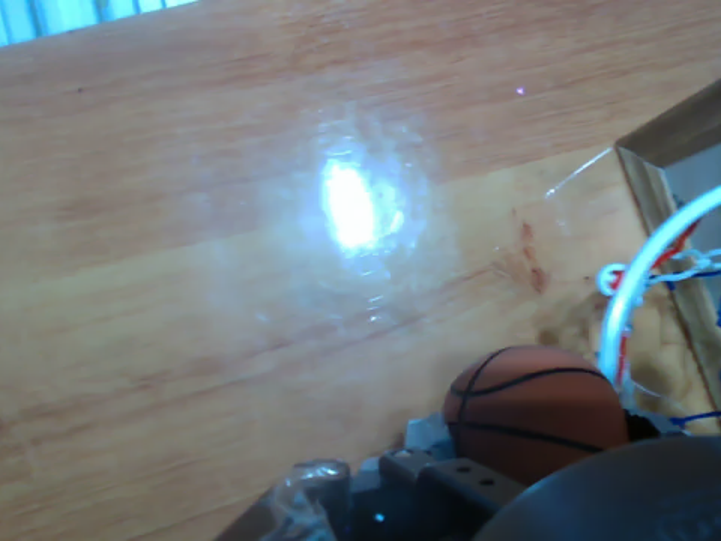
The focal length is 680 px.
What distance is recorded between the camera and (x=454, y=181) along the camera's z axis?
0.483 metres

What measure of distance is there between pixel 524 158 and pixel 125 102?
28.5cm

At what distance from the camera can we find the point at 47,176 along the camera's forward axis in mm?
498

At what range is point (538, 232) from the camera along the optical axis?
0.480m

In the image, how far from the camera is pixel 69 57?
1.633ft

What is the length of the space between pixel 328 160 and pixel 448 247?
106mm

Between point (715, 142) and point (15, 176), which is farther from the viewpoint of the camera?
point (15, 176)

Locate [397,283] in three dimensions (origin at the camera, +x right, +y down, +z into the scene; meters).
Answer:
(0.026, 0.009, 0.485)

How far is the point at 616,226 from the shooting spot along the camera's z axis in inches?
18.78

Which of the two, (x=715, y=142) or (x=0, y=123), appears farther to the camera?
(x=0, y=123)

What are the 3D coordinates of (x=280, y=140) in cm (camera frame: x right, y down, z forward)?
(-5.7, -9.2, 49.0)

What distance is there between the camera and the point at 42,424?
497 mm

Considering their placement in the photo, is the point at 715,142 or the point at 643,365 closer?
the point at 715,142

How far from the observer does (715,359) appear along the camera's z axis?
0.454 m

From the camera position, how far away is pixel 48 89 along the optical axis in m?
0.498

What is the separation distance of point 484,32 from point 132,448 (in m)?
0.386

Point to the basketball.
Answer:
(536, 412)

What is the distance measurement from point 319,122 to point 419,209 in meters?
0.095
